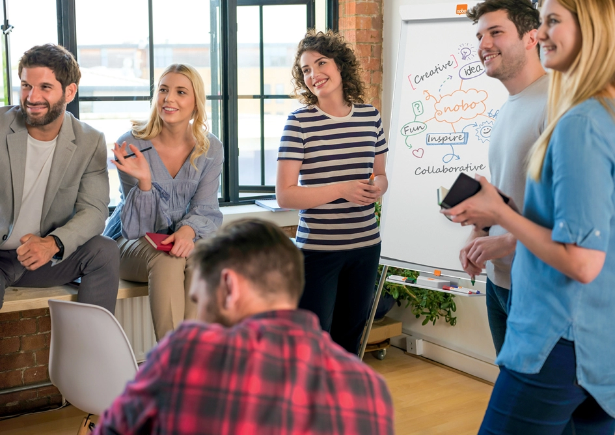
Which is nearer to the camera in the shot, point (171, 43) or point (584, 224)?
point (584, 224)

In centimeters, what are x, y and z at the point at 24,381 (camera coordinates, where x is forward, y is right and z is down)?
(289, -135, 78)

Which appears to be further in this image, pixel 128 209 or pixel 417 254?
pixel 417 254

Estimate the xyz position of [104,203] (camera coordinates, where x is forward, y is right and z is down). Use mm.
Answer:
(2479, -829, -57)

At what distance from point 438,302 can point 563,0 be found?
2.44 metres

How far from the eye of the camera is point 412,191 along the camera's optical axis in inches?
117

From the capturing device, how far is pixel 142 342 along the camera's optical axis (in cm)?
309

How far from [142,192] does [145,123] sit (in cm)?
40

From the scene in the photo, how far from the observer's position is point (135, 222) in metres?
2.47

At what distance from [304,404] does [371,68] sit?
315 centimetres

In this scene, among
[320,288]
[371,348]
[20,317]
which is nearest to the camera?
[320,288]

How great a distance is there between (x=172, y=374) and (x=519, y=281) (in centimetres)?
77

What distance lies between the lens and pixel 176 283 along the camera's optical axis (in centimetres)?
242

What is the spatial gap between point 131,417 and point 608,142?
0.91 m

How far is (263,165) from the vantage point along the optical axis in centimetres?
373

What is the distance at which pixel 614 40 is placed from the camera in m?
1.10

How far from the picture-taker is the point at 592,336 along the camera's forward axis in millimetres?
1149

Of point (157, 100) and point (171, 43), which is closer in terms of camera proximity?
point (157, 100)

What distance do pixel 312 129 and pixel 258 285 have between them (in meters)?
1.50

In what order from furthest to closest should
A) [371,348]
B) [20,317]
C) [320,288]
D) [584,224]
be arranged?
1. [371,348]
2. [20,317]
3. [320,288]
4. [584,224]

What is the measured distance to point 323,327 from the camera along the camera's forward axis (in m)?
2.33

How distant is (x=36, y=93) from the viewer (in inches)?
90.0

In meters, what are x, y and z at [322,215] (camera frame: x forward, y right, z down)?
(2.31, 0.06, -0.01)
